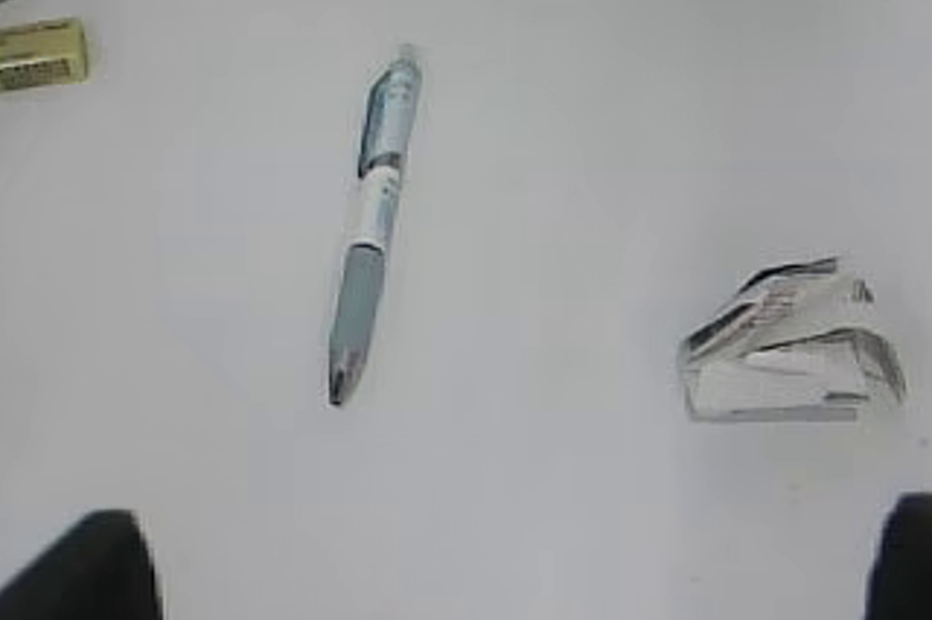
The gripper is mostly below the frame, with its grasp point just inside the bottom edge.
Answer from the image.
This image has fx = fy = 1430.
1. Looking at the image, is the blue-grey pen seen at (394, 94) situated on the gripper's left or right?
left
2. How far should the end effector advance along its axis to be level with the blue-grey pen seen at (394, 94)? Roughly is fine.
roughly 14 in
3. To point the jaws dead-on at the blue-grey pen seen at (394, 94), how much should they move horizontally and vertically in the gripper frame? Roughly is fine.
left by 1 in / down by 2 in
